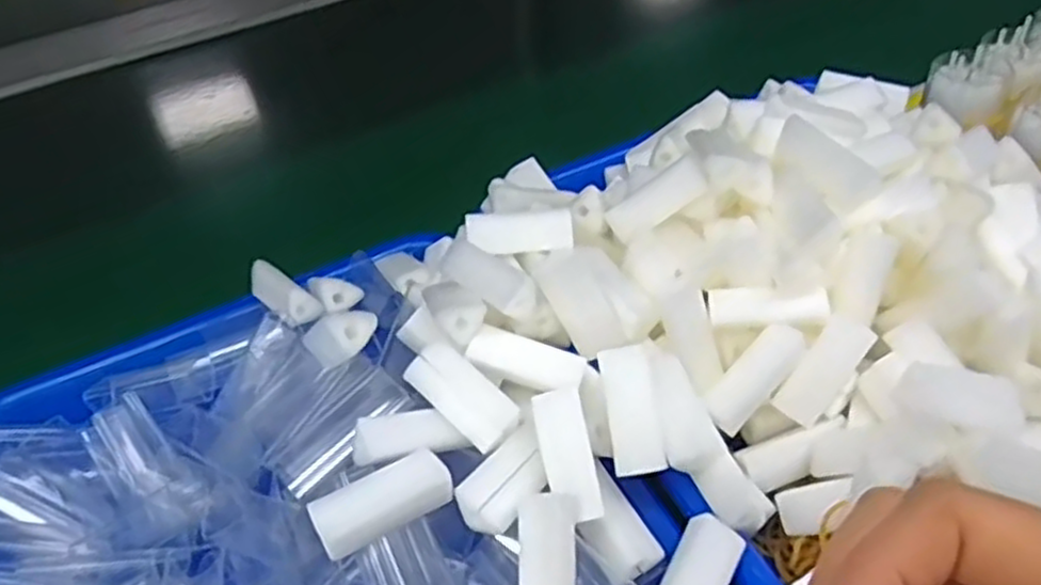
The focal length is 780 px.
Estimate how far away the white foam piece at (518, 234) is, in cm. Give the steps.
Edge pixels: (465, 235), (572, 229)
Actual size ≈ 4.6 cm
Size in pixels = √((572 − 465)² + (235 − 229)²) = 107 px
Depth = focal length × actual size ÷ size in pixels = 780 × 4.6 ÷ 107 = 33.5 cm
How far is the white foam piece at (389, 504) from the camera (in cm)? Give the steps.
Edge pixels: (317, 534), (448, 469)
Actual size ≈ 5.0 cm
Size in pixels = √((448 − 317)² + (534 − 469)²) = 146 px
Depth = focal length × actual size ÷ size in pixels = 780 × 5.0 ÷ 146 = 26.7 cm
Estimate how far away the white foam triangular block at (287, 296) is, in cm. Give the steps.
Edge pixels: (252, 263), (320, 316)
Actual size ≈ 3.9 cm
Size in pixels = √((320 − 252)² + (316 − 263)²) = 86 px
Depth = focal length × actual size ÷ size in pixels = 780 × 3.9 ÷ 86 = 35.4 cm
